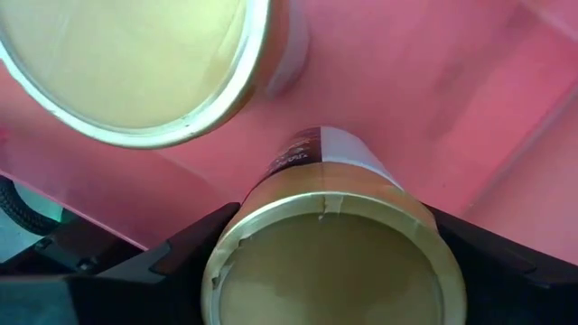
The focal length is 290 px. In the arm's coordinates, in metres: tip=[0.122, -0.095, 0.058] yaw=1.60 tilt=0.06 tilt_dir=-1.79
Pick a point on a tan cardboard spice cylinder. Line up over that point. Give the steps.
Tan cardboard spice cylinder: pixel (330, 253)
Going straight down, the gripper lands at: (318, 216)
Offset right in the image ≈ 0.001 m
Offset up in the image ≈ 0.016 m (measured in the arm's xy plane; from this camera angle, the point appears below the landing spot)
Image right, in the arm's axes = (cos(yaw), sin(yaw)) = (cos(1.60), sin(1.60)) = (-0.029, 1.000)
Image up, in the arm's axes = (-sin(yaw), cos(yaw)) = (-1.000, -0.029)
Move = offset right · image right + offset up · image up = 0.001 · (-0.029, 1.000) + 0.016 · (-1.000, -0.029) = (-0.016, 0.001) m
Goal = tip + move = (0.122, -0.095) + (-0.016, 0.001) = (0.106, -0.094) m
Length of the move = √((-0.016)² + 0.001²) = 0.016 m
Lined up to begin with (within 0.02 m)? 0.016 < 0.02, so yes
